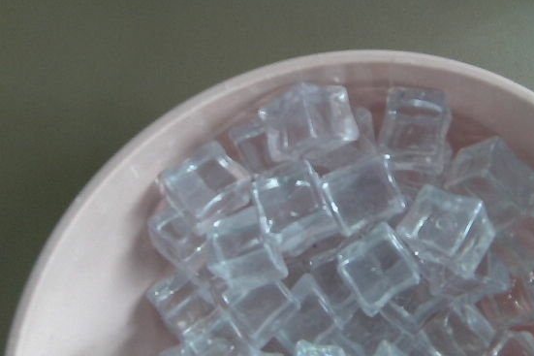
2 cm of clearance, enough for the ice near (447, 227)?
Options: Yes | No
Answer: No
